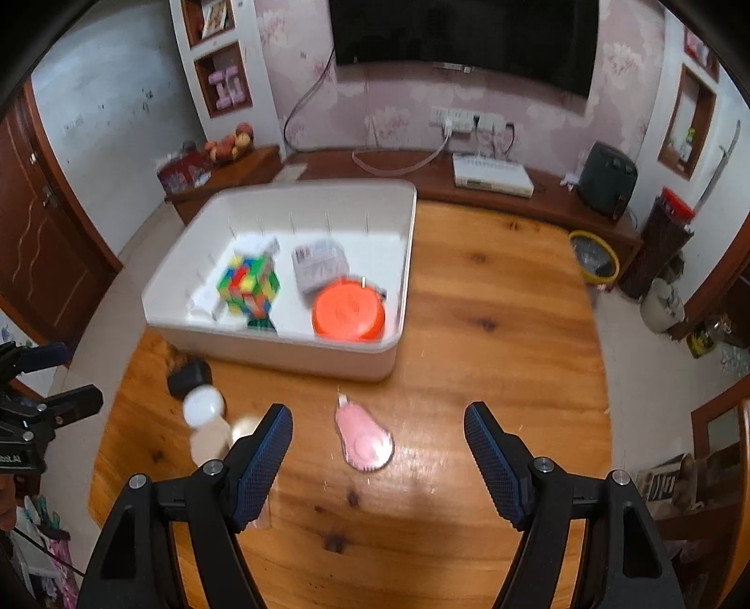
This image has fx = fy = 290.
Q: the depth at the pink brush, in mm? No need to be exact.
A: 243 millimeters or so.
Q: need width of the pink brush
[mm] No need to be exact.
A: Close to 42 millimeters.
